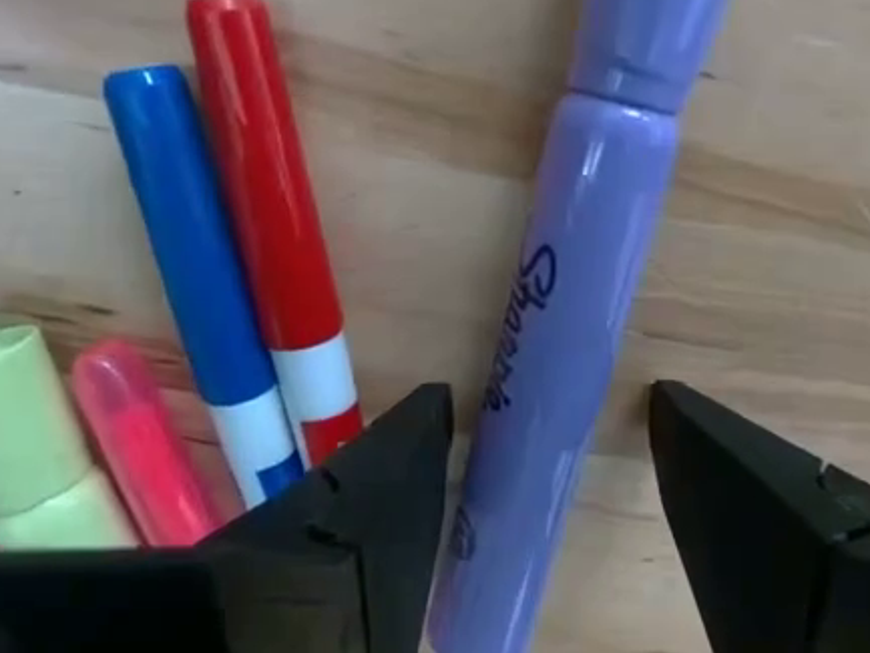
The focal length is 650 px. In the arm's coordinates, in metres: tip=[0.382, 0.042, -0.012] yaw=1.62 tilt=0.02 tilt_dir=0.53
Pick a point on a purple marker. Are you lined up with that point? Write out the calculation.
Purple marker: at (543, 338)
Where the gripper would land: (553, 407)
Offset right in the image ≈ -0.003 m
Offset up in the image ≈ 0.018 m
Image right, in the arm's axes = (cos(yaw), sin(yaw)) = (cos(1.62), sin(1.62)) = (-0.049, 0.999)
Image up, in the arm's axes = (-sin(yaw), cos(yaw)) = (-0.999, -0.049)
Move = offset right · image right + offset up · image up = -0.003 · (-0.049, 0.999) + 0.018 · (-0.999, -0.049) = (-0.018, -0.004) m
Target = tip + move = (0.382, 0.042) + (-0.018, -0.004) = (0.364, 0.038) m
Distance to move = √((-0.018)² + (-0.004)²) = 0.018 m
Lined up (within 0.02 m)? 0.018 < 0.02, so yes
